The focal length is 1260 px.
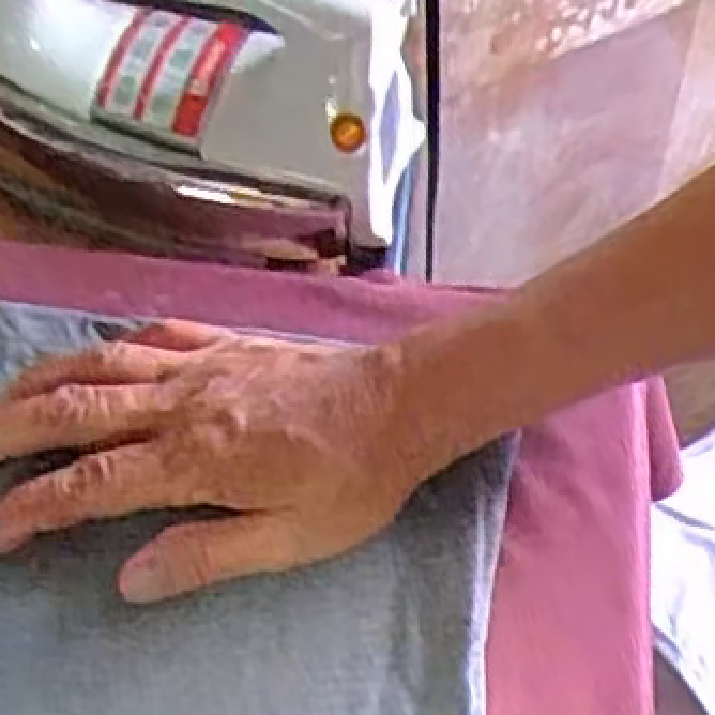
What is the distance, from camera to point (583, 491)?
45.6 centimetres

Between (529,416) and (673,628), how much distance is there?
0.452 metres

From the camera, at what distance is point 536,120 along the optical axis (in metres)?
0.728

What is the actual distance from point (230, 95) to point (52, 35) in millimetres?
100

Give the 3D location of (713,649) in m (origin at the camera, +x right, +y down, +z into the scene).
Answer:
(0.239, 0.195, 0.824)

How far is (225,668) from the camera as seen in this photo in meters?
0.405

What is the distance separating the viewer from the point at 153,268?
50.4 cm

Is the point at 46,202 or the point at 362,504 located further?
the point at 46,202

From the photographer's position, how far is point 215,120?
523 mm

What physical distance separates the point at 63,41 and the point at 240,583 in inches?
11.00

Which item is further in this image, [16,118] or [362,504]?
[16,118]

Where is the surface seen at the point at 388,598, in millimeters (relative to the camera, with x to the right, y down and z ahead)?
(10, 81, 421)

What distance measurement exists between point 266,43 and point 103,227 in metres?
0.107

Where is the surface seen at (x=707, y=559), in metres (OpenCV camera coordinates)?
(0.242, 0.139, 0.856)

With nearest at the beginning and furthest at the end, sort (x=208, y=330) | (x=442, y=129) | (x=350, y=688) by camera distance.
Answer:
1. (x=350, y=688)
2. (x=208, y=330)
3. (x=442, y=129)

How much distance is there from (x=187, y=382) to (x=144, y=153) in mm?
134

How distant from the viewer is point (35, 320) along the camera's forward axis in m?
0.478

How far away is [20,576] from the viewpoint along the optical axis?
0.418 meters

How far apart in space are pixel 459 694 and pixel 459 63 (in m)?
0.356

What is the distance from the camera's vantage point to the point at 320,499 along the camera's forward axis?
0.420 meters

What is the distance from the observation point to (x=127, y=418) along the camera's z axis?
42.8 cm

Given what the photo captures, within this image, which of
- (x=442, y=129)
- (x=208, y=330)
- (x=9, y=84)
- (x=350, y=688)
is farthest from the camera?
(x=442, y=129)

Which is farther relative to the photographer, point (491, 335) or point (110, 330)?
point (110, 330)
